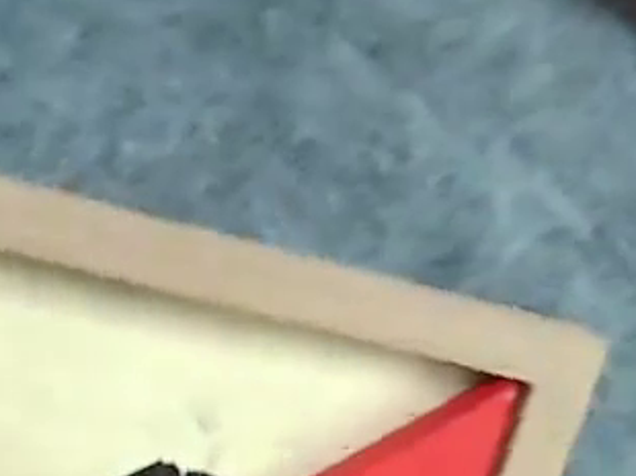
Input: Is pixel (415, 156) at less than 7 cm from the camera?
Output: no
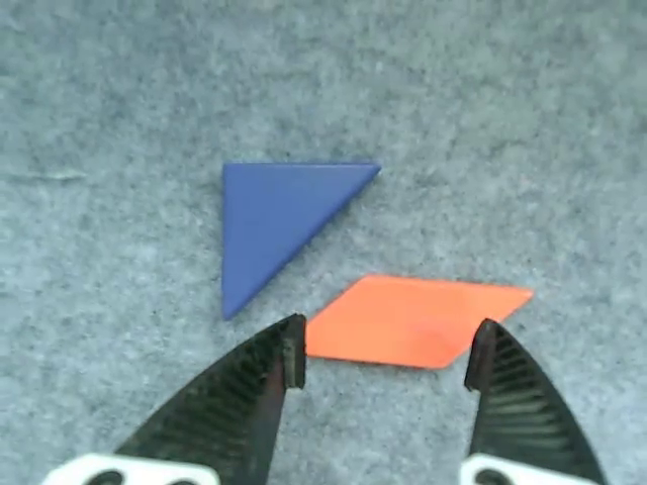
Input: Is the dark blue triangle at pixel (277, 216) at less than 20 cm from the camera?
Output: yes
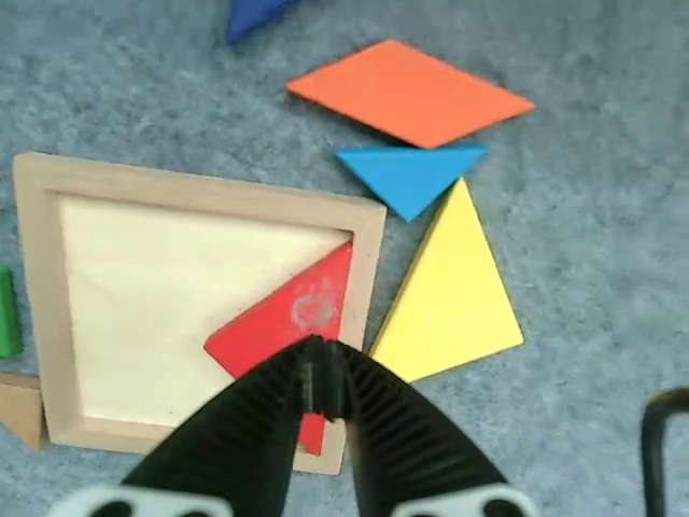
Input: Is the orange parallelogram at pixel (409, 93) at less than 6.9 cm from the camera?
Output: no
